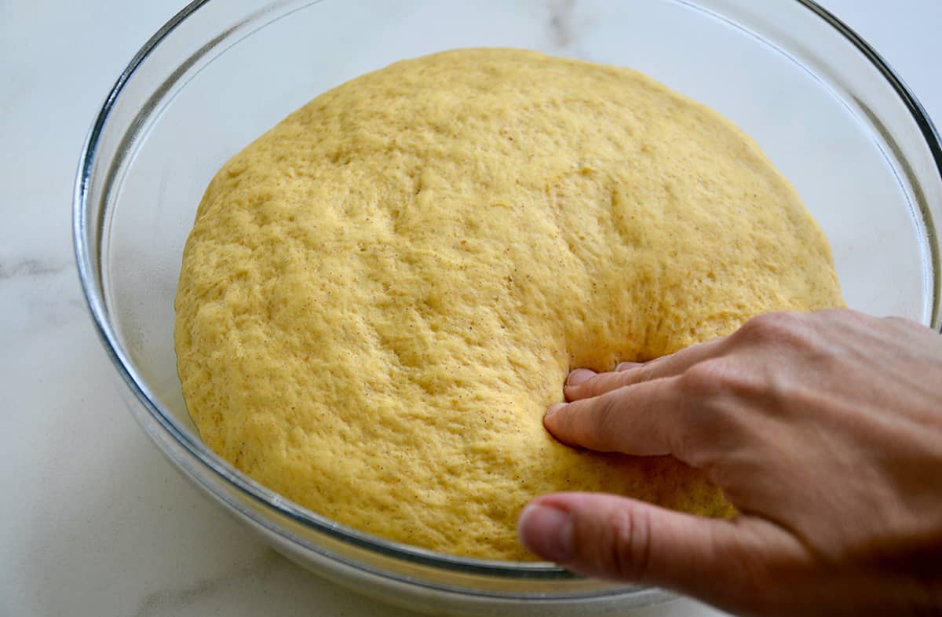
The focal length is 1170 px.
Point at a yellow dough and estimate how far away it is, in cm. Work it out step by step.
Location: (472, 284)
Endpoints: (184, 383), (783, 180)
Size in pixels = sqrt((783 - 184)**2 + (383 - 180)**2) = 632 px
Real size ~ 20.0 cm
Distance = focal length * real size / size in pixels = 1170 * 20.0 / 632 = 37.0 cm
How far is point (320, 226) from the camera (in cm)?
37.3
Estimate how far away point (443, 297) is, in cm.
35.7
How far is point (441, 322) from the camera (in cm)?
35.5
